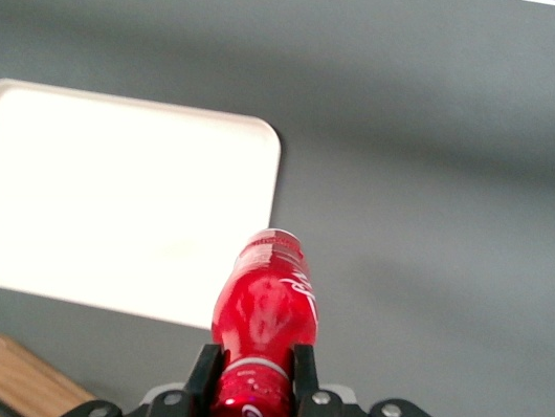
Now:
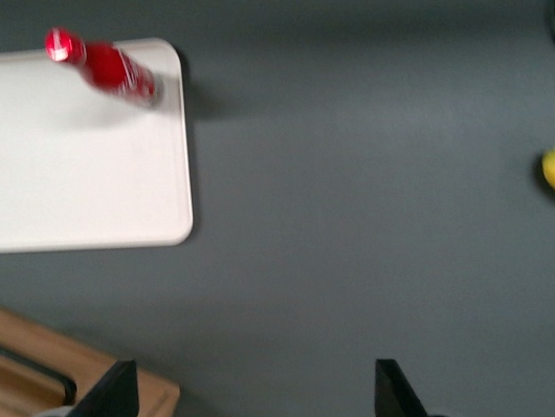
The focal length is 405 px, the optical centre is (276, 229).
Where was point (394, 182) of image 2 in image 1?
[470, 326]
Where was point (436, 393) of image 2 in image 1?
out of view
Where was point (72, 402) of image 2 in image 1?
on the gripper
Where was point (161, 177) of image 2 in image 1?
[230, 261]
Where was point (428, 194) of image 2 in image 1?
[502, 346]
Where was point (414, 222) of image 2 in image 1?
[479, 370]
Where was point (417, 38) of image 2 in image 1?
[536, 188]
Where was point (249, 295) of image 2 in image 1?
hidden
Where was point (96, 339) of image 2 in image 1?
[120, 404]
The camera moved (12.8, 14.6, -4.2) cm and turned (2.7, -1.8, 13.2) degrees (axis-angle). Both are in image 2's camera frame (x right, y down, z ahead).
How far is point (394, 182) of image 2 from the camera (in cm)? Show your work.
Same point in image 1: (470, 326)
Lens distortion: small
With the camera's turn undone = (470, 326) rotated by (-2.7, 1.8, -13.2) degrees = (508, 298)
Disparity in y = 298 - 182 = 116 px
Pixels from centre = 298 - 229 = 69 px
Depth = (focal length × move down - pixels from centre × move ahead) / disparity = (405 × 14.6 - 69 × (-4.2)) / 116 = (5913 - (-289.8)) / 116 = 6202.8 / 116 = 53.5 cm
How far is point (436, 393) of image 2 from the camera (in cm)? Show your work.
Same point in image 1: out of view, so can't triangulate
Depth ≈ 55.6 cm
